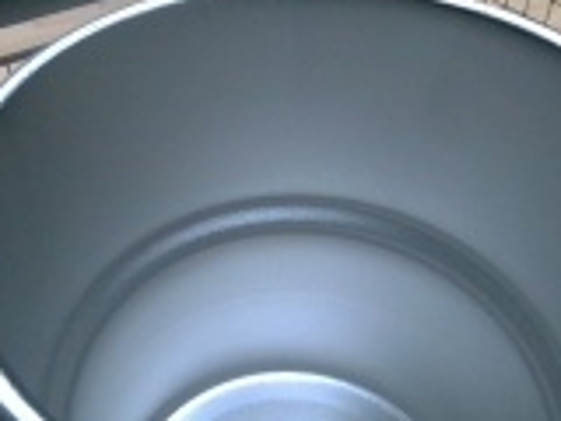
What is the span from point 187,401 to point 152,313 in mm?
22

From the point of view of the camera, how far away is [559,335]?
0.092m

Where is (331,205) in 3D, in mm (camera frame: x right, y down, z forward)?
(7, -1, 106)

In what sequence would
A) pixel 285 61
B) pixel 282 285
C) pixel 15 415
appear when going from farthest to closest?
pixel 282 285 → pixel 285 61 → pixel 15 415

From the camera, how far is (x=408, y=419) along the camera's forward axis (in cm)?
12.1

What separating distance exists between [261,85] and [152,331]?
0.038 m

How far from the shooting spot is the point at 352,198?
0.343 feet

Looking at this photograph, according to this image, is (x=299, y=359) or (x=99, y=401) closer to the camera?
(x=99, y=401)

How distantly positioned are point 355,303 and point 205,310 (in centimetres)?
2.3

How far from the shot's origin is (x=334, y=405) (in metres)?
0.126

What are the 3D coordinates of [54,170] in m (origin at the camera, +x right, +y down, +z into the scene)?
(-0.025, -0.004, 0.081)

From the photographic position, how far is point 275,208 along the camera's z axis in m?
0.106

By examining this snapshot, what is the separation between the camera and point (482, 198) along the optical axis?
97 millimetres

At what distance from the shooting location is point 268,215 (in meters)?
0.107

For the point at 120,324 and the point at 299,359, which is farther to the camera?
the point at 299,359

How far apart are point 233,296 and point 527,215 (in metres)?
0.044

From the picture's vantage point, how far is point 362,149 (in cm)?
10.0

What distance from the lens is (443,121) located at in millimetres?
95

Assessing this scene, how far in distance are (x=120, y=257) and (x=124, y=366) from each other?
17 mm

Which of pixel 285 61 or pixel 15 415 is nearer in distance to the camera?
pixel 15 415

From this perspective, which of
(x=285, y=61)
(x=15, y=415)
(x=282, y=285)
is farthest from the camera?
(x=282, y=285)

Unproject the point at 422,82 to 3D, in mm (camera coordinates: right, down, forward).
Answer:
(17, -16, 94)
